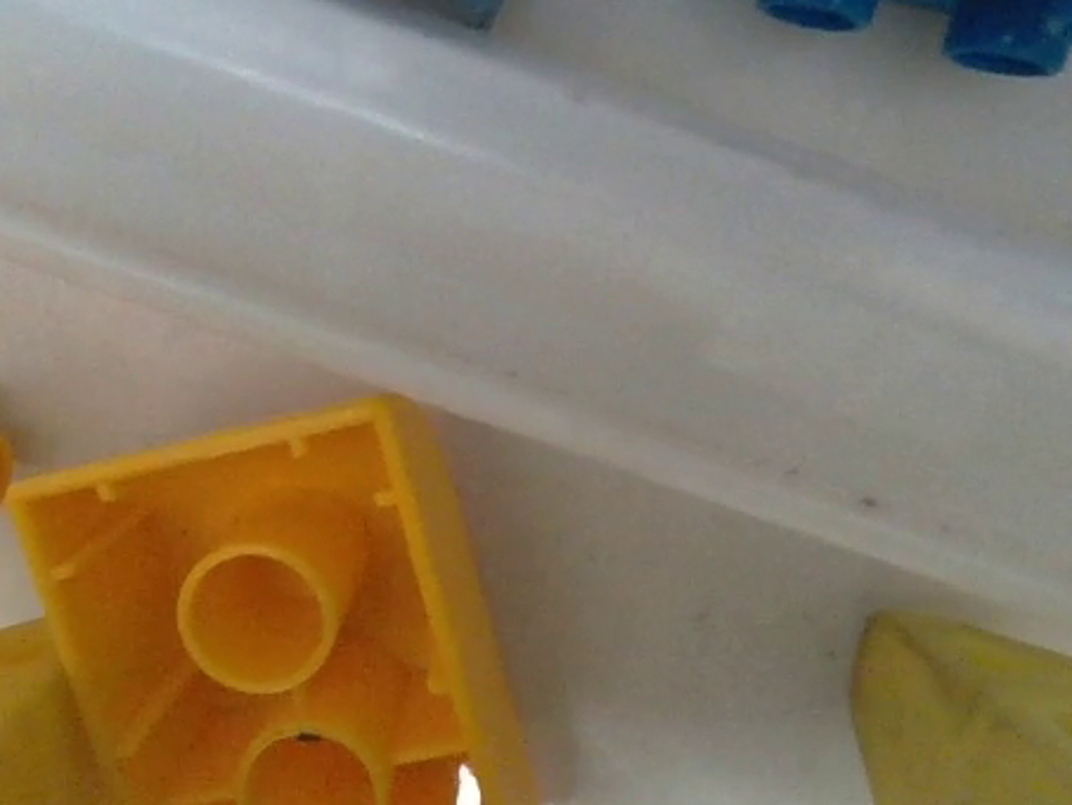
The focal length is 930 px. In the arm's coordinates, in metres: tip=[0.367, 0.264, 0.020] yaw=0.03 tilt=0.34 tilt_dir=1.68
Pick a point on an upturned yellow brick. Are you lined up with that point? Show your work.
Upturned yellow brick: at (287, 666)
Where the gripper would land: (508, 654)
Offset right in the image ≈ -0.017 m
Offset up in the image ≈ 0.009 m
Image right, in the arm's axes = (cos(yaw), sin(yaw)) = (cos(0.03), sin(0.03)) = (1.000, 0.030)
Image up, in the arm's axes = (-sin(yaw), cos(yaw)) = (-0.030, 1.000)
Move = offset right × image right + offset up × image up = -0.017 × (1.000, 0.030) + 0.009 × (-0.030, 1.000) = (-0.017, 0.008) m
Goal = tip + move = (0.367, 0.264) + (-0.017, 0.008) = (0.350, 0.272) m
Length of the move = √((-0.017)² + 0.008²) = 0.019 m
Lined up (within 0.02 m)? 0.019 < 0.02, so yes
